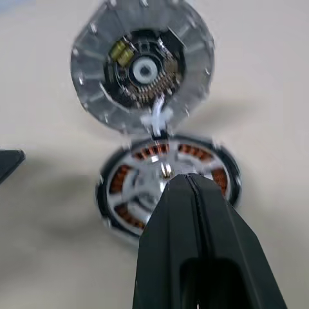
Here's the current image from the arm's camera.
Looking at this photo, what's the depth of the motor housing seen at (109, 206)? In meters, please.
Approximately 0.159 m.
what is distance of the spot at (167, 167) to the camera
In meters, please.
It's 0.174 m away.
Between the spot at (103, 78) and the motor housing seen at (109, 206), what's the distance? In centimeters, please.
roughly 8.1 cm
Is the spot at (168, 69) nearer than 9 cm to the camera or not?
no
